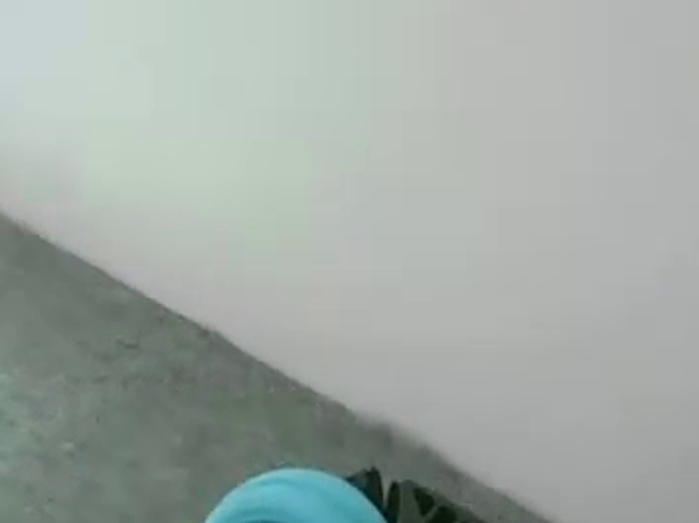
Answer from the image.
Check whether the spot at x=182, y=168 lies at a greater depth than the spot at x=591, y=2. Yes or no?

yes

What depth does the camera see the pale wall at pixel x=593, y=152 at in centimetres?

43.4 centimeters

How far away from the viewer does the spot at x=330, y=107 sit in centimetres?

50.3 centimeters

The spot at x=549, y=310 — depth in centimetres?

48.4 centimeters

am i right that the spot at x=318, y=70 is further from camera than the spot at x=4, y=34
Yes or no?

no

How far into the scene is the spot at x=569, y=377, counting from the camera in centimetres?

49.6 centimeters

